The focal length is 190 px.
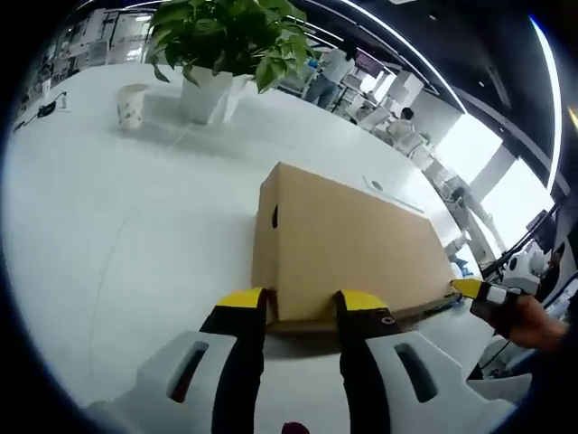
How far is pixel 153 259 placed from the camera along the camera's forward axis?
15.5 cm

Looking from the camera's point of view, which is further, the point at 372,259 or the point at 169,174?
the point at 169,174

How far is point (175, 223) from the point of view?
194mm

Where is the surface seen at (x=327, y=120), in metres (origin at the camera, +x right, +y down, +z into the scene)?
(0.129, -0.381, 0.750)

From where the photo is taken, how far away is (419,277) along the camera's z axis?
0.172 meters

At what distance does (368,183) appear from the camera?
0.486 meters

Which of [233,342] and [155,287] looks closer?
[233,342]

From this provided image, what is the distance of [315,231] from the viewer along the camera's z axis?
0.480 ft

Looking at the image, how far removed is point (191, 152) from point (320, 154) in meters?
0.311

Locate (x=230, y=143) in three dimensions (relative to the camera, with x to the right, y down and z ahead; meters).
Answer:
(-0.130, -0.131, 0.344)

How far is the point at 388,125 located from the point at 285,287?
11.679 feet

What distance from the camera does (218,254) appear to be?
197 mm

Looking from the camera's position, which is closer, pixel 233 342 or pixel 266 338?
pixel 233 342

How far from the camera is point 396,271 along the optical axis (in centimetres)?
16.1

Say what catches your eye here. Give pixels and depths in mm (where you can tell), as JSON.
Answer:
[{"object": "potted plant", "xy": [221, 44]}, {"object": "shoe box", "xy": [347, 240], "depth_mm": 155}, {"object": "paper cup", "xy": [131, 104]}, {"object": "white table", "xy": [99, 244]}]

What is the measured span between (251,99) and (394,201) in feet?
1.844

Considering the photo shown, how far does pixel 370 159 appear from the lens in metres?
0.644

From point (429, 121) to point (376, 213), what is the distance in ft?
21.673
